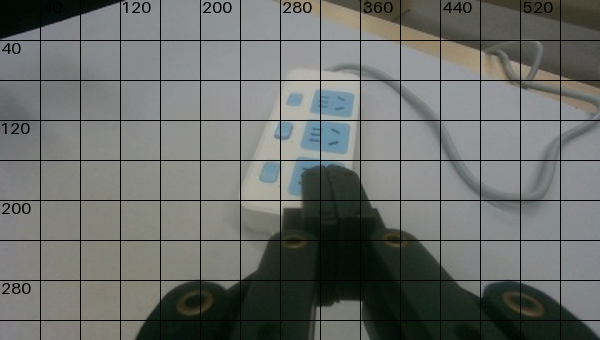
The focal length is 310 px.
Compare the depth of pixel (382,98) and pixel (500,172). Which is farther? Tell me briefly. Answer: My answer is pixel (382,98).
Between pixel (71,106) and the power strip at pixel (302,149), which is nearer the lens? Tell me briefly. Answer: the power strip at pixel (302,149)
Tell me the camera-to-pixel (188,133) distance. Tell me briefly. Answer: Around 28.1cm.
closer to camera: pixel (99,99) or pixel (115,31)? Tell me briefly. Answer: pixel (99,99)
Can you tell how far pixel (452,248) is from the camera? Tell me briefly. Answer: It's roughly 20.7cm from the lens.
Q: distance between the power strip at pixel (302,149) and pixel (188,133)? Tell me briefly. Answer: Somewhere around 11.8cm.
